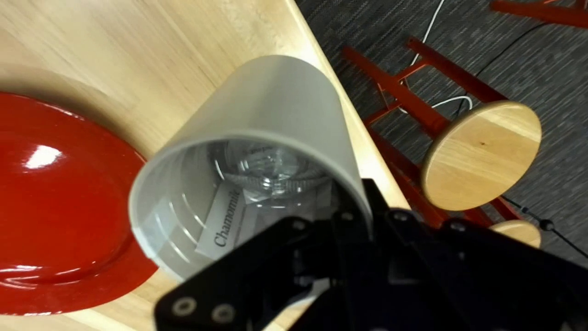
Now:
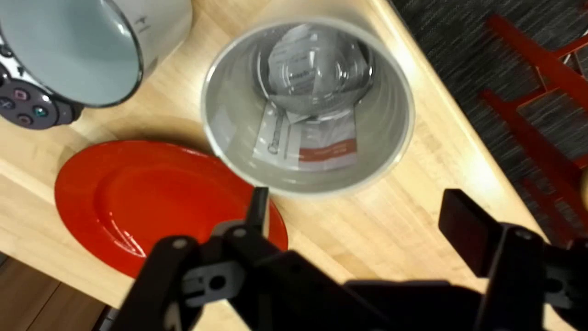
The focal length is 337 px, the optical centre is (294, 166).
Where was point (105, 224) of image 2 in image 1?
out of view
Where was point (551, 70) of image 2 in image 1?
[391, 88]
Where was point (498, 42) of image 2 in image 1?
[351, 70]
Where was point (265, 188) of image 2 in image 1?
moved
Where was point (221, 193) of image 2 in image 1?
[89, 169]
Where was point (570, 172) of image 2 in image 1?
[412, 171]
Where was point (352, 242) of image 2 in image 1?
hidden
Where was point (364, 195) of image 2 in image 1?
hidden
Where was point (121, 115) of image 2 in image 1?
out of view
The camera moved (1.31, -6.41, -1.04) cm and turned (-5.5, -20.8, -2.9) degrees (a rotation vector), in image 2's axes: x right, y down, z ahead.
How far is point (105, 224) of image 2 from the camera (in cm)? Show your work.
Match in image 1: out of view, so can't triangulate
Estimated depth ≈ 40.3 cm
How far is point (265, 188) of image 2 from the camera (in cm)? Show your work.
Match in image 1: it moved, so can't triangulate
Estimated depth ≈ 15.2 cm
